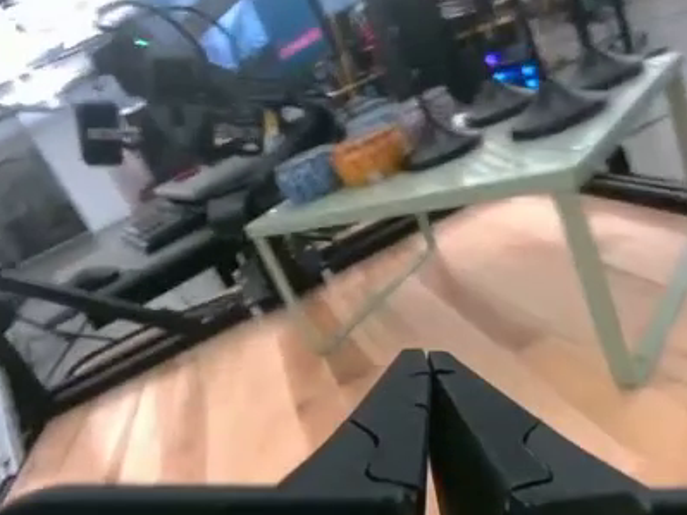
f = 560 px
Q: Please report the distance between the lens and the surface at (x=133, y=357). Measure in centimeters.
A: about 77.4 centimeters
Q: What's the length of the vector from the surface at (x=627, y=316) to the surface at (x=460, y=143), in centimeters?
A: about 18.5 centimeters
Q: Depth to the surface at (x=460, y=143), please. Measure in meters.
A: about 0.432 meters
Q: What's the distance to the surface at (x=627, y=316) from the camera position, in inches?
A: about 16.3 inches
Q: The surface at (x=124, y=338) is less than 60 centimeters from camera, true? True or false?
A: false
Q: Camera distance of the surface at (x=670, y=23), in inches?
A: about 195.4 inches
